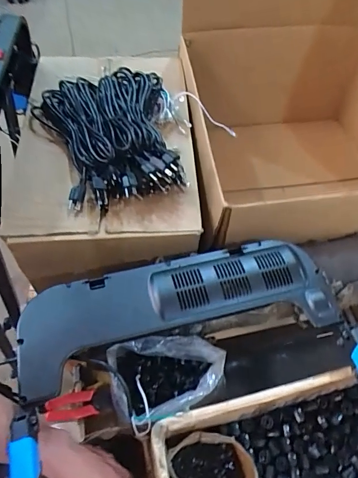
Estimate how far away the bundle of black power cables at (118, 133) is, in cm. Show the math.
Endpoints: (60, 80), (108, 210)
True size: about 27.7 cm
Size in the image = sqrt((108 - 60)^2 + (210 - 80)^2) = 139 px
Focal length: about 380 px
Depth = focal length * true size / size in the image = 380 * 27.7 / 139 = 75.7 cm
